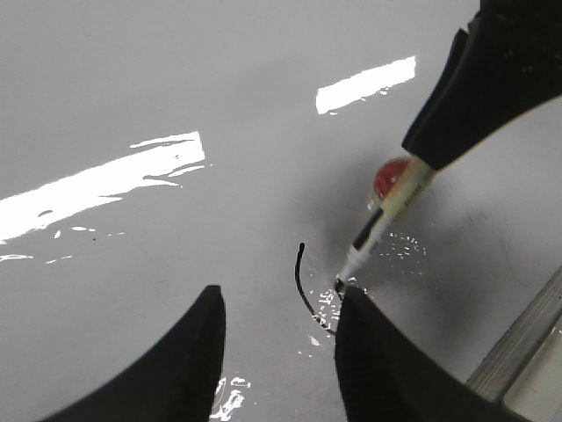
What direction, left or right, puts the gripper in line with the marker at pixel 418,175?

From what I can see, right.

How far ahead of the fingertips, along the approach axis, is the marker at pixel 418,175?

Approx. 0.122 m.

